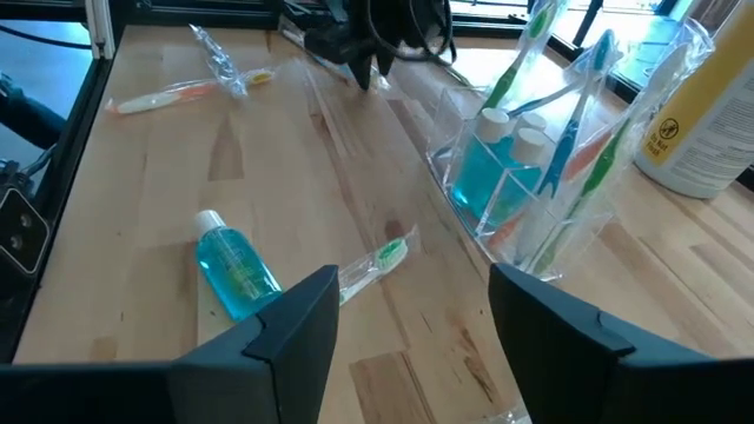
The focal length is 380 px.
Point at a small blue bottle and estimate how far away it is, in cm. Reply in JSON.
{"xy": [237, 272], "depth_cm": 24.6}
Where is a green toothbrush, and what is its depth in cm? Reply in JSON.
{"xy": [540, 24], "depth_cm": 29.5}
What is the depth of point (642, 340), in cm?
6.3
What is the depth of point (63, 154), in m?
0.316
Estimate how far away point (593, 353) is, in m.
0.062
